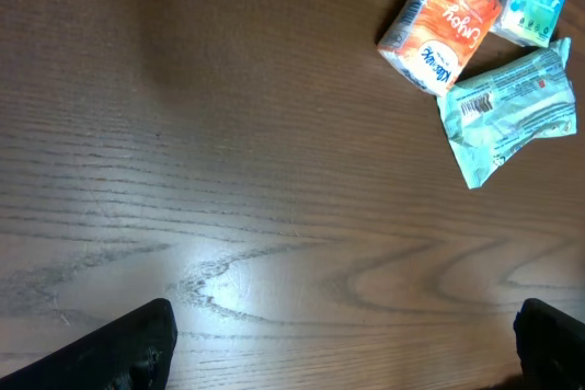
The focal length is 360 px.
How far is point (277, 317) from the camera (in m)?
0.279
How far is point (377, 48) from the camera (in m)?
0.240
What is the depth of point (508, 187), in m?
0.333
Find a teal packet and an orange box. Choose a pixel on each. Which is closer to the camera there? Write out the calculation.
Teal packet: pixel (508, 106), depth ≈ 26.0 cm
Orange box: pixel (435, 34), depth ≈ 21.8 cm
Depths: 21.8 < 26.0
Closer: orange box
